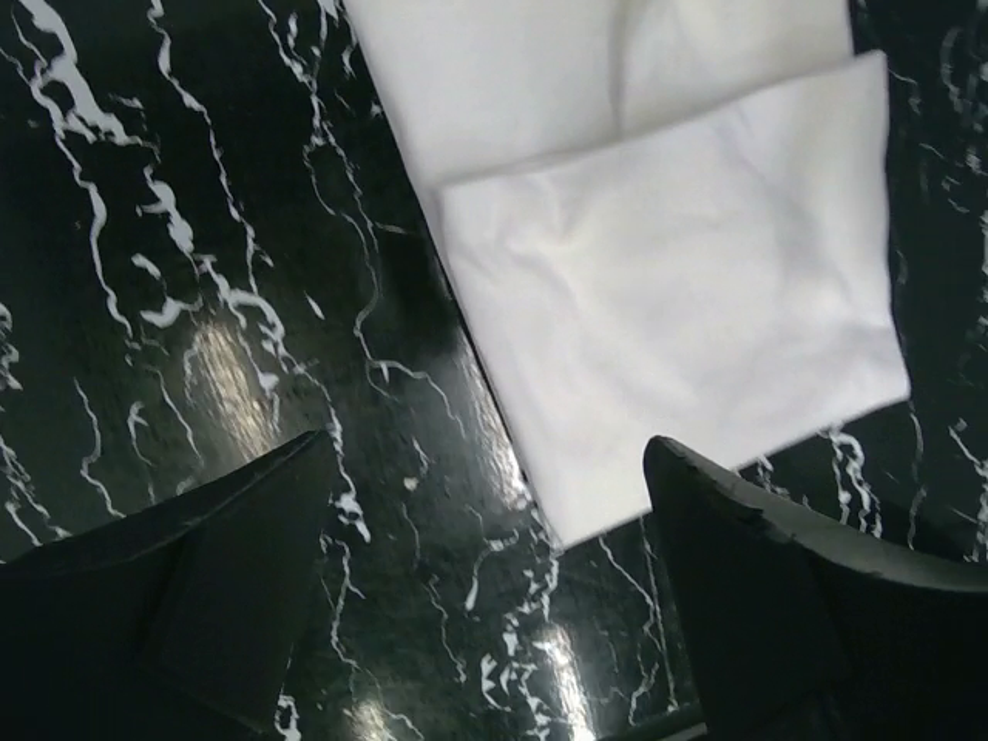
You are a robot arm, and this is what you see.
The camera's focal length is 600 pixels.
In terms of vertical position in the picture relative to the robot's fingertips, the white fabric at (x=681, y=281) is further up.
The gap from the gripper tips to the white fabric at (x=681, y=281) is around 16.1 cm.
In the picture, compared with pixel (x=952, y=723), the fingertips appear higher.
